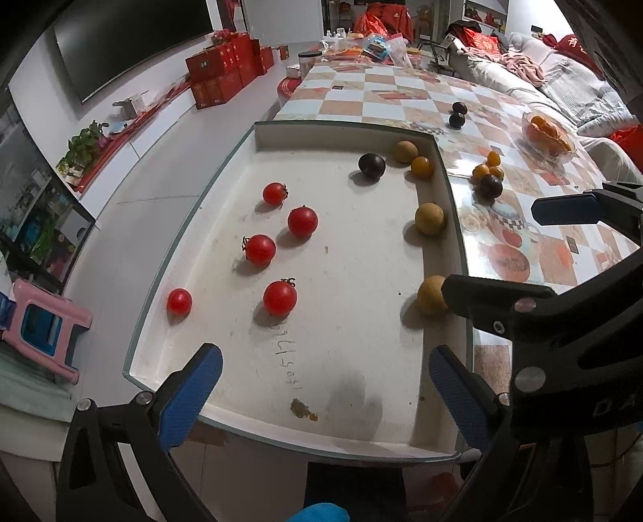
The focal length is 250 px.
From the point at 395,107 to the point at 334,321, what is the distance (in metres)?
0.364

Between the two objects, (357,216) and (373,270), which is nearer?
(373,270)

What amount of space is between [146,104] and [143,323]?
219.2 cm

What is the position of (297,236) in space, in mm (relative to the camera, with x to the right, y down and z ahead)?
(-21, -31, 197)

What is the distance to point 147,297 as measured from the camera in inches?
5.65

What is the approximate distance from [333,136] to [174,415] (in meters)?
0.286

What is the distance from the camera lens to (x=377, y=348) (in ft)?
0.495

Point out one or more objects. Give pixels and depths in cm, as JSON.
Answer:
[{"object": "tray", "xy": [346, 135], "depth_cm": 24.8}]

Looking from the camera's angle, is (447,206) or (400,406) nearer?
(400,406)

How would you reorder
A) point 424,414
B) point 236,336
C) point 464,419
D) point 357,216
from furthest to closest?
1. point 357,216
2. point 236,336
3. point 424,414
4. point 464,419

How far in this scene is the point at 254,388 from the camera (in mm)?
142

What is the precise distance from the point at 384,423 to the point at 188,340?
0.147 meters

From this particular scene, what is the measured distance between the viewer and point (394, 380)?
0.140 m

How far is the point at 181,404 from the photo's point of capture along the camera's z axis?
0.067 meters

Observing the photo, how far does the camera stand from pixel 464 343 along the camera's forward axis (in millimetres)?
123

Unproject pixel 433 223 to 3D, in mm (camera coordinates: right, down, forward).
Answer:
(85, -40, 176)

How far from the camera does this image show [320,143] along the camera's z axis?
0.261 m

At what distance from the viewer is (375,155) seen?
0.215 metres
